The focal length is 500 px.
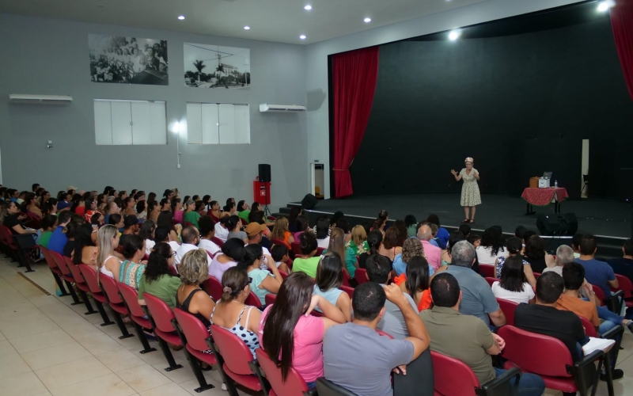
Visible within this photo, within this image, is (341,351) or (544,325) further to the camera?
(544,325)

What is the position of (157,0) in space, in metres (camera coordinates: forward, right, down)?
(9.29, -2.97, -3.69)

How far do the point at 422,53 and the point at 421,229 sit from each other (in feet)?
33.1

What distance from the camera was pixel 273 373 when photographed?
8.73 feet

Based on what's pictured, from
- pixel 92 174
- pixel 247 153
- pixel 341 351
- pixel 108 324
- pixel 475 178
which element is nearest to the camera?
pixel 341 351

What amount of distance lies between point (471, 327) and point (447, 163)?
12221 mm

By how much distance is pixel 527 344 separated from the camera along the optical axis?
2.93m

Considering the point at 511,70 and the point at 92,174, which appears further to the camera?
the point at 511,70

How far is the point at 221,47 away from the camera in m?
12.6

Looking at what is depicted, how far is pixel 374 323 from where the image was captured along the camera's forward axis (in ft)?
7.97

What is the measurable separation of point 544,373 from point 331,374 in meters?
1.41

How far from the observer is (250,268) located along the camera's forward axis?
13.4 feet

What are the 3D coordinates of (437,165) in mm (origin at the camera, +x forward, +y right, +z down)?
(14414, 3526, -930)

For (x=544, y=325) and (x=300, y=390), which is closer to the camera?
(x=300, y=390)

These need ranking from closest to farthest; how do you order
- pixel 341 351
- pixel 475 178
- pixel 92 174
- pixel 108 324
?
pixel 341 351
pixel 108 324
pixel 475 178
pixel 92 174

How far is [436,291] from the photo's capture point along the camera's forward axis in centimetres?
274

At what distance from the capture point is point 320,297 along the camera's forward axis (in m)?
2.87

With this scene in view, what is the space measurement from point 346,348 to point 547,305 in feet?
4.98

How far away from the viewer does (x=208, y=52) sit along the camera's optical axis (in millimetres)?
12492

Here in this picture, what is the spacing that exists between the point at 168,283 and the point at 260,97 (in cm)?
996

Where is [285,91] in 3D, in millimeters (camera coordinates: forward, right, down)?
(13602, -856, -2915)

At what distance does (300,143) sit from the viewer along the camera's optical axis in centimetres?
1404

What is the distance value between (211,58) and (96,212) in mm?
6385
